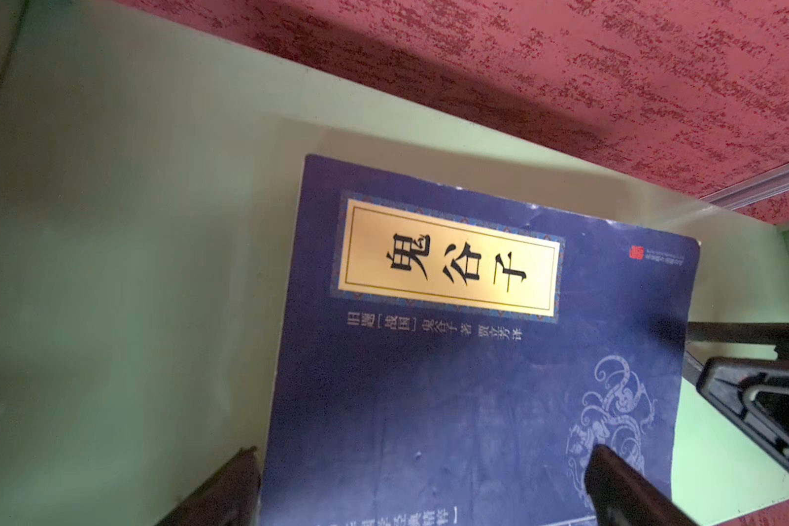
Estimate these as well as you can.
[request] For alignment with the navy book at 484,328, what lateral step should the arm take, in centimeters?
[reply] right 2.4 centimeters
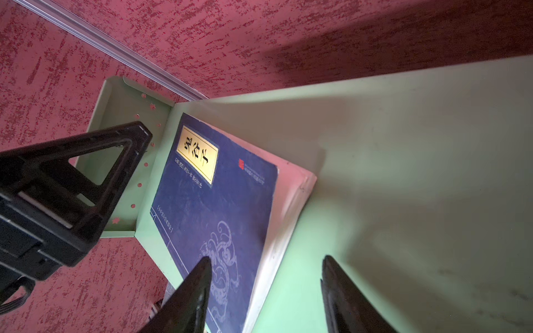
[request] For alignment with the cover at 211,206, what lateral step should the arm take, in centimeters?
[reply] left 3.8 centimeters
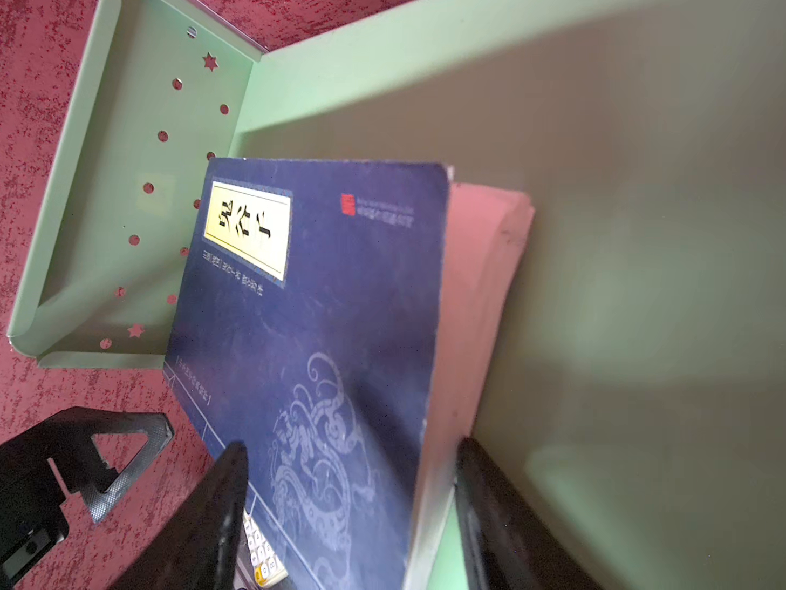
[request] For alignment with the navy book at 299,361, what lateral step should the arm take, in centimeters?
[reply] left 1.3 centimeters
